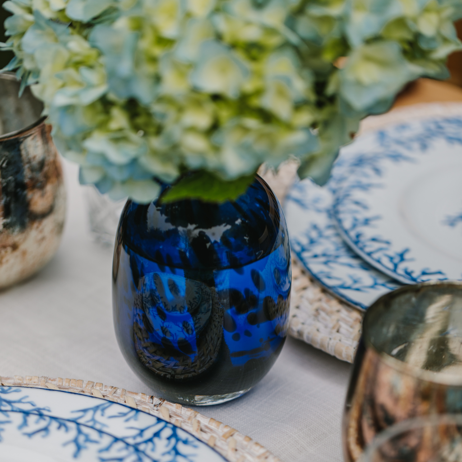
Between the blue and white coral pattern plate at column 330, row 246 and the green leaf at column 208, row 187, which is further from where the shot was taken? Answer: the blue and white coral pattern plate
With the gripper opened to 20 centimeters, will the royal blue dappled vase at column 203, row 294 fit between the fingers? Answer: yep
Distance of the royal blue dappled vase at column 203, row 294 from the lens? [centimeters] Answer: 53.8 centimeters
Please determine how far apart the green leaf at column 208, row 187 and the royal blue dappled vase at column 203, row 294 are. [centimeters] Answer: 8.5 centimeters
